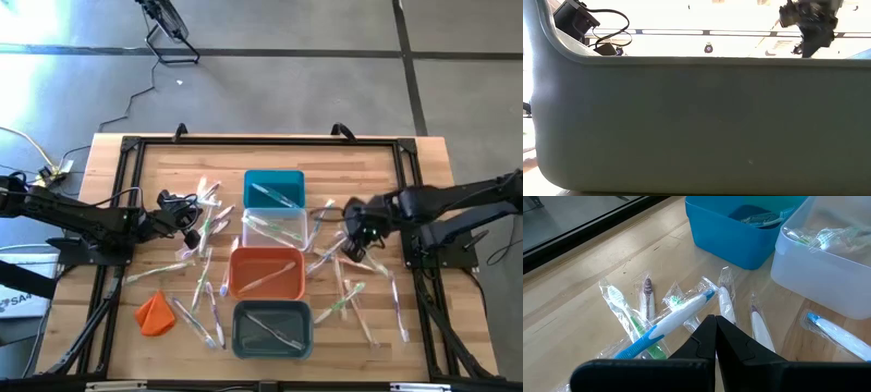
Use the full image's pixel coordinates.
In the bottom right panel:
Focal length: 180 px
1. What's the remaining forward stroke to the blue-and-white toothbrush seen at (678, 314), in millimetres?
Around 43 millimetres
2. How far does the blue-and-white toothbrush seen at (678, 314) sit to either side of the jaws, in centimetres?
Left 2.8 centimetres
